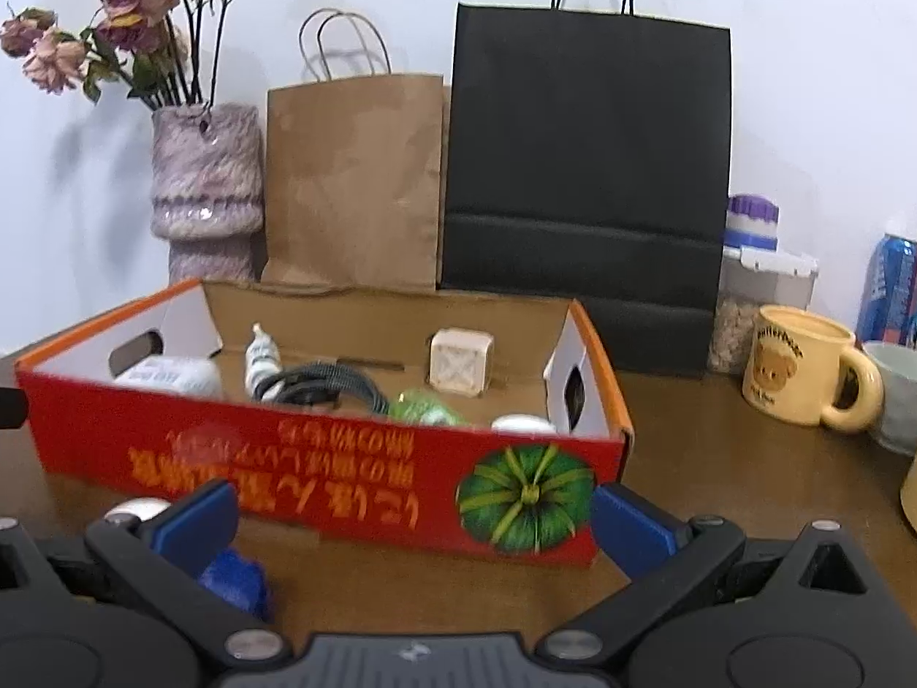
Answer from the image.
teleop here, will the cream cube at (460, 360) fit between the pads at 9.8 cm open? Yes
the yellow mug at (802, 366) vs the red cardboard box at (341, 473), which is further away yellow mug
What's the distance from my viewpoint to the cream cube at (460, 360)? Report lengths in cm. 39.7
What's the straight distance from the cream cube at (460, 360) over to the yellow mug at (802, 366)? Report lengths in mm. 275
